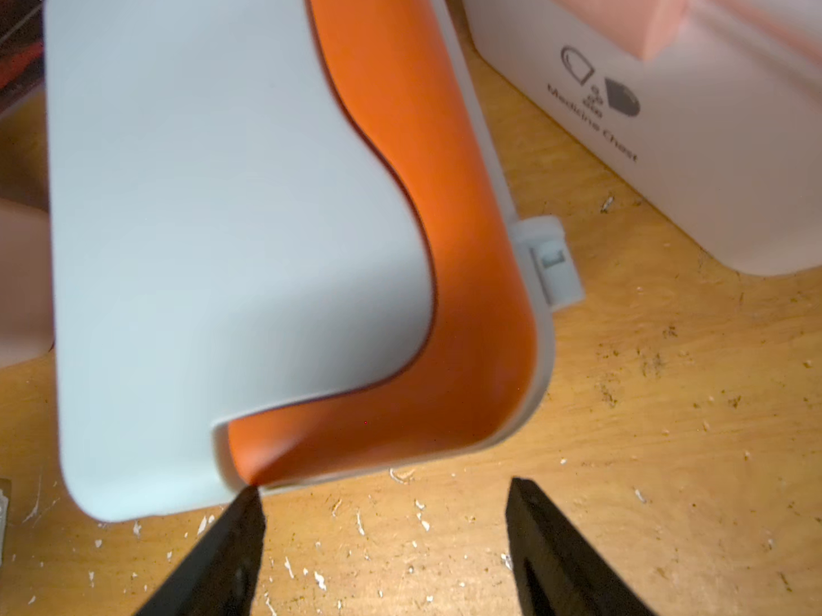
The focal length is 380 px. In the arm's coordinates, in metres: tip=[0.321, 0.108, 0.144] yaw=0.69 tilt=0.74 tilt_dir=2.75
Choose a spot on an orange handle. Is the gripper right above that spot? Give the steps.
Orange handle: at (423, 215)
Spot straight below the gripper: (473, 422)
Offset right in the image ≈ 0.016 m, after correcting for the viewing angle (in raw pixels, the point is left of the landing spot)
Offset up in the image ≈ 0.063 m
Image right, in the arm's axes = (cos(yaw), sin(yaw)) = (cos(0.69), sin(0.69)) = (0.771, 0.637)
Image up, in the arm's axes = (-sin(yaw), cos(yaw)) = (-0.637, 0.771)
Move = offset right × image right + offset up × image up = 0.016 × (0.771, 0.637) + 0.063 × (-0.637, 0.771) = (-0.028, 0.059) m
Target = tip + move = (0.321, 0.108) + (-0.028, 0.059) = (0.293, 0.167) m
Distance to move = √((-0.028)² + 0.059²) = 0.065 m
Lined up (within 0.02 m)? 0.065 ≥ 0.02, so no
